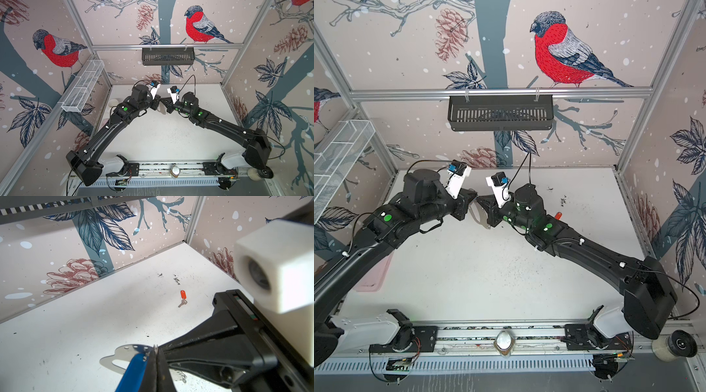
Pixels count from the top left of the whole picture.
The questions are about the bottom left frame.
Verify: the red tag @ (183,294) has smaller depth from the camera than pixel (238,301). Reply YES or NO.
NO

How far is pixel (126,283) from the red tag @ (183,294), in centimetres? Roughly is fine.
That's roughly 28 centimetres.

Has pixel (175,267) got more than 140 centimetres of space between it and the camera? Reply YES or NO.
NO

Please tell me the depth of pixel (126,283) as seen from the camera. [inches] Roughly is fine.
Pixel (126,283) sits about 22 inches away.

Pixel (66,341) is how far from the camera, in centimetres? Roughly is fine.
I'd estimate 39 centimetres.

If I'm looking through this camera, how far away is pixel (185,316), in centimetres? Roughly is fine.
Pixel (185,316) sits about 48 centimetres away.

